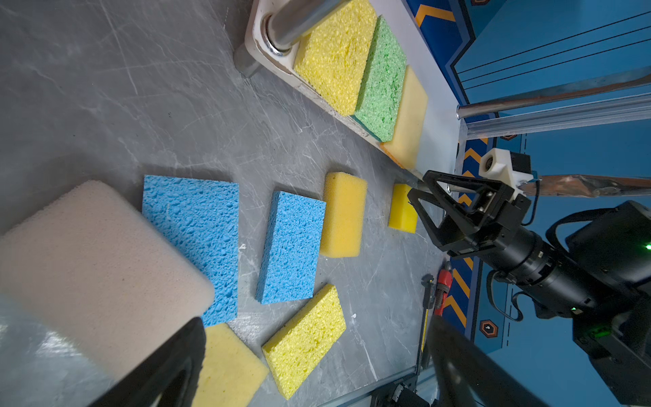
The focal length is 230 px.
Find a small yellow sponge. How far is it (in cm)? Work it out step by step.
Location: (299, 345)
Opposite edges: (273, 375), (340, 307)
Size in the image = √((340 − 273)² + (375 − 307)²) = 95 px
Actual size ≈ 12.0 cm
Distance = focal length × actual size / size in the image = 230 × 12.0 / 95 = 29.1 cm
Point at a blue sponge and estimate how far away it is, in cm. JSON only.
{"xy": [288, 270], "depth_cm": 27.4}
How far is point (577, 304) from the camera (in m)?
0.237
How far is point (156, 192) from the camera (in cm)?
18.3
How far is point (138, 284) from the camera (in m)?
0.151
